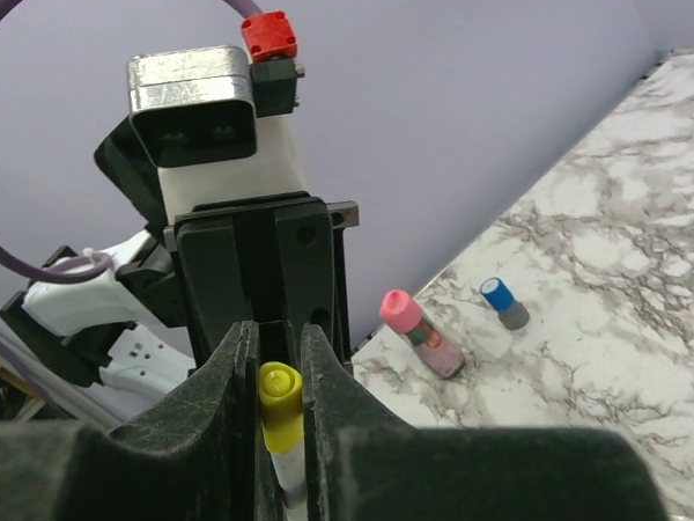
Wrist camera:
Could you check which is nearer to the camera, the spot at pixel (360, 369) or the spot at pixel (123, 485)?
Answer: the spot at pixel (123, 485)
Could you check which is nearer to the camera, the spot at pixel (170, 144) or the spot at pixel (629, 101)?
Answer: the spot at pixel (170, 144)
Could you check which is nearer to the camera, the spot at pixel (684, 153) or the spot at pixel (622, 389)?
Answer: the spot at pixel (622, 389)
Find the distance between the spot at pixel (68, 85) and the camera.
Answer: 24.1in
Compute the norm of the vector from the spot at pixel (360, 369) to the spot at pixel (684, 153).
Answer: 19.6in
